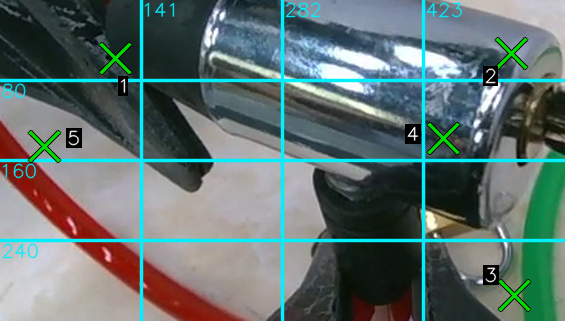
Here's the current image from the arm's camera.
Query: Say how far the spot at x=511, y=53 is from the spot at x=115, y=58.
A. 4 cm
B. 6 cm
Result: B.
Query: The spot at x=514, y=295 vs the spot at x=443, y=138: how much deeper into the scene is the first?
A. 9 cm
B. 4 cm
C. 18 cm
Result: C.
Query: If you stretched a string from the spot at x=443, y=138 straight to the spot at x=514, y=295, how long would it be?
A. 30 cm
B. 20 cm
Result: B.
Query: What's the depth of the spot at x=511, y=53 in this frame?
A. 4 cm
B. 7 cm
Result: B.
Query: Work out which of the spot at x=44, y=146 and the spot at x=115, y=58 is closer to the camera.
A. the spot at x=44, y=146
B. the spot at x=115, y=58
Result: B.
